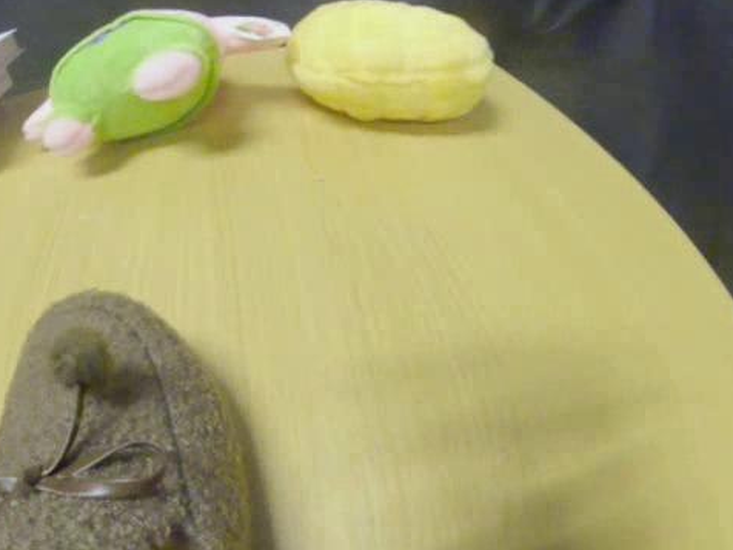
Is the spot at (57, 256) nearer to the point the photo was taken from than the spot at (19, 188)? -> Yes
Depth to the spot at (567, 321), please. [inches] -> I'd say 10.4in.
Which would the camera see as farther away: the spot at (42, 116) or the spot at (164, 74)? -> The spot at (42, 116) is further.
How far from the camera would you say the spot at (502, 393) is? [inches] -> Somewhere near 8.8in.
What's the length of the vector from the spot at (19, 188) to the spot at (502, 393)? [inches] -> The distance is about 14.8in.
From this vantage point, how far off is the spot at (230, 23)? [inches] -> Estimated at 14.3in.
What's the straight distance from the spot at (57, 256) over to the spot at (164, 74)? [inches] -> Approximately 6.2in.
